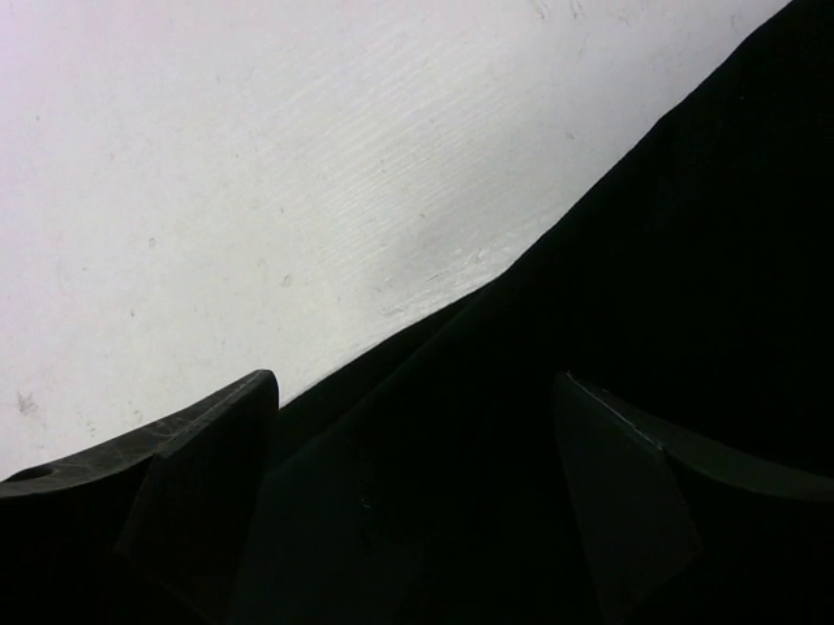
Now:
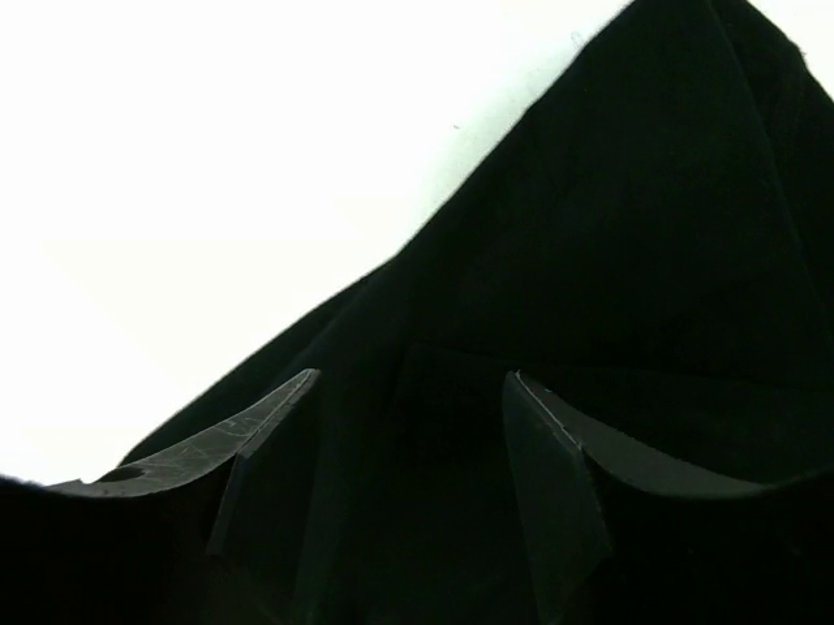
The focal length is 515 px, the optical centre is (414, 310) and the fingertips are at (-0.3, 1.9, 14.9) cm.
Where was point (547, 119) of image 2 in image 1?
[688, 127]
